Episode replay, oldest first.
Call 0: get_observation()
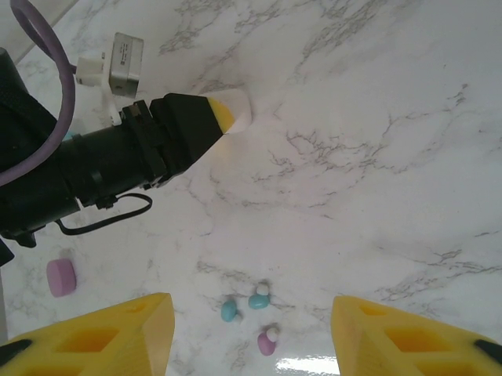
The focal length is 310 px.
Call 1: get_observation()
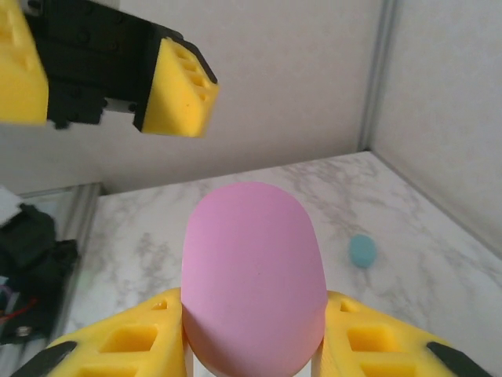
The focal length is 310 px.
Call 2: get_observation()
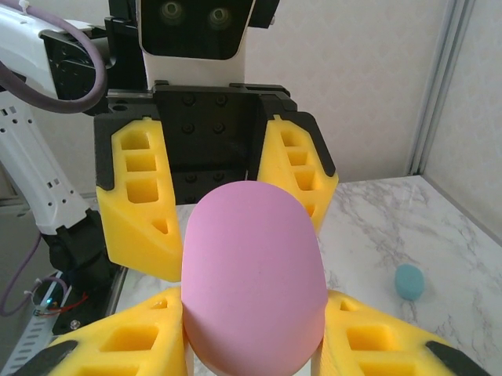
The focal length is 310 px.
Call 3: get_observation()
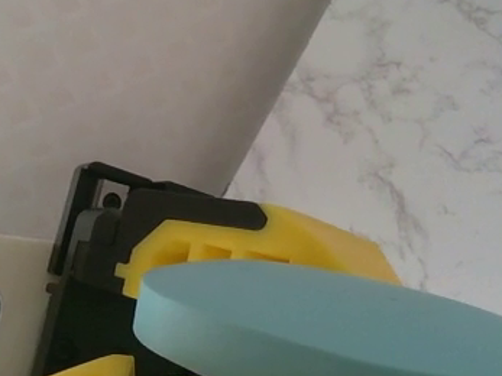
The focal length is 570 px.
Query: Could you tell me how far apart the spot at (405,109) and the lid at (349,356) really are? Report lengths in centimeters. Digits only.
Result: 50.5
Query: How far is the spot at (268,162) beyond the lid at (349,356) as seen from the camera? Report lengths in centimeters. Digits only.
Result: 61.4
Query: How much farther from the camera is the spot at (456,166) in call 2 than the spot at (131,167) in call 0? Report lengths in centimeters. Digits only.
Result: 48.9
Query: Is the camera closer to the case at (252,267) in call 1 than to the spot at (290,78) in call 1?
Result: yes
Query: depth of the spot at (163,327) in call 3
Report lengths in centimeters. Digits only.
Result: 7.5
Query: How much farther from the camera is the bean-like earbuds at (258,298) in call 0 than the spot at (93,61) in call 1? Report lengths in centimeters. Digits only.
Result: 13.3
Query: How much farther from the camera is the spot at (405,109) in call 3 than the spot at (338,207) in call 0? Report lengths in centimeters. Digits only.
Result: 26.6
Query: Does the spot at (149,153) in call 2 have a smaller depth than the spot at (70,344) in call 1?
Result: no
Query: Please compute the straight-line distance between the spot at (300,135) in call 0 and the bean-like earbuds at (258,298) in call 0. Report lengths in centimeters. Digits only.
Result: 16.5
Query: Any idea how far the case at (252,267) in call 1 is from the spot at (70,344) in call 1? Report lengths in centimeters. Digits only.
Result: 4.5
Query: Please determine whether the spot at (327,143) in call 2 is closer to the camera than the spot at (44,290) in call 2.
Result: no
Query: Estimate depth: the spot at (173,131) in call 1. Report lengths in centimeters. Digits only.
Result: 16.8
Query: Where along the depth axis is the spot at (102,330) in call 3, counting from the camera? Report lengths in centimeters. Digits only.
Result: 15.0
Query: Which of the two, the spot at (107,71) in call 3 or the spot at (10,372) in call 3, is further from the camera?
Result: spot at (107,71) in call 3
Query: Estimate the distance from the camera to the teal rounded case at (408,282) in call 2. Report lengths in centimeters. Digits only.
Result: 48.9
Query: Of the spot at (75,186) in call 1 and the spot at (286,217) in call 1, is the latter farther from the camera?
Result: no
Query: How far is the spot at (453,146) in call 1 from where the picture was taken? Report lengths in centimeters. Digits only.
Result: 60.9
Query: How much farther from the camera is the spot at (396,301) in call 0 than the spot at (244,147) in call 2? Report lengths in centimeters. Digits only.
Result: 7.7
